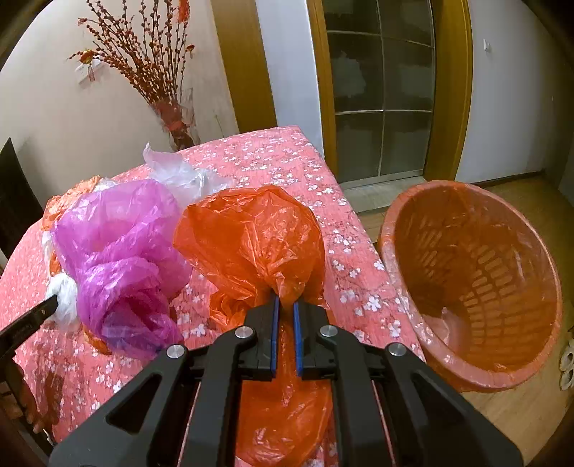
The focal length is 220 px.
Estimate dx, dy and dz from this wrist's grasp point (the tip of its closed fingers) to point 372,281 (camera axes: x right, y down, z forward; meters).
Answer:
(0.065, 0.000, 0.030)

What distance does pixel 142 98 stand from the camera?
2.125 ft

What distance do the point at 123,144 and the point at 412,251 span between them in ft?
3.703

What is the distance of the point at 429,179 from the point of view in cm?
144.5

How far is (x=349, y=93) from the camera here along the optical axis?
1047 millimetres

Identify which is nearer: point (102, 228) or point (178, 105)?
point (102, 228)

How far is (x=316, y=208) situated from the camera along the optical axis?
0.747ft

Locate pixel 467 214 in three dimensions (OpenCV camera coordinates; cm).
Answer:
(27.9, -3.0, 25.5)

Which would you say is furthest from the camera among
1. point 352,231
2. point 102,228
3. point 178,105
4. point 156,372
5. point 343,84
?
point 343,84

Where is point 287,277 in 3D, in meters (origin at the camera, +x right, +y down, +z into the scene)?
(0.001, 0.020, 0.103)

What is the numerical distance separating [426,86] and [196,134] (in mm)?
1460

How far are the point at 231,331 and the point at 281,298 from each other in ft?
0.103

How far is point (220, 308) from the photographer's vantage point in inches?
4.84

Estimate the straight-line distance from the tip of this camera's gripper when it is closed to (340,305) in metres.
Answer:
0.045

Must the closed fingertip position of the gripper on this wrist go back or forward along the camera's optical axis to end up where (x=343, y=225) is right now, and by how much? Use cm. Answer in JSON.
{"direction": "forward", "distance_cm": 7.7}

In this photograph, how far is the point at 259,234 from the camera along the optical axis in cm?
11.6

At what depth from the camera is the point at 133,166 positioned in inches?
32.94

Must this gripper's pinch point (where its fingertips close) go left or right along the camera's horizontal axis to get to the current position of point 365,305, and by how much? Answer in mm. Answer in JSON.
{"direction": "right", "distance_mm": 56}

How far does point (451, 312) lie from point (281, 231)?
441 mm

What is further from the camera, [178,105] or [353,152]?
[353,152]

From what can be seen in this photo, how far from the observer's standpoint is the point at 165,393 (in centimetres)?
4.2

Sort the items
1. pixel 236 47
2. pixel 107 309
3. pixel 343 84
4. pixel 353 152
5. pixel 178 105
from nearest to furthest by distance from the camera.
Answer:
1. pixel 107 309
2. pixel 178 105
3. pixel 236 47
4. pixel 343 84
5. pixel 353 152

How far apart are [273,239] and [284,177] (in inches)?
7.33

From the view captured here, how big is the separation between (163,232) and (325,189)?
0.589 ft

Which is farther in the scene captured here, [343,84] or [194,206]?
[343,84]

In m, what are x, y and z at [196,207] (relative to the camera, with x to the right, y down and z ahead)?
(-0.052, -0.015, 0.121)

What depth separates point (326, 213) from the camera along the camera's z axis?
222 millimetres
